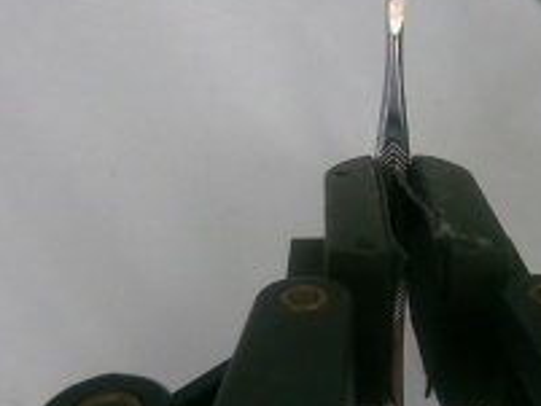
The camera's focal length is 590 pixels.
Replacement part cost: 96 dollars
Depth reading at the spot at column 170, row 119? 0.155 m
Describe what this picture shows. A dark robotic gripper holds a slim metal tool upright against a plain grey background.
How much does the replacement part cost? The replacement part costs 96 dollars.
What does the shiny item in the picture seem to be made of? Metal
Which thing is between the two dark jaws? A slim, shiny tool with a ridged grip is between the two dark jaws.
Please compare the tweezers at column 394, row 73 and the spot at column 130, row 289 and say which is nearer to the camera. The tweezers at column 394, row 73
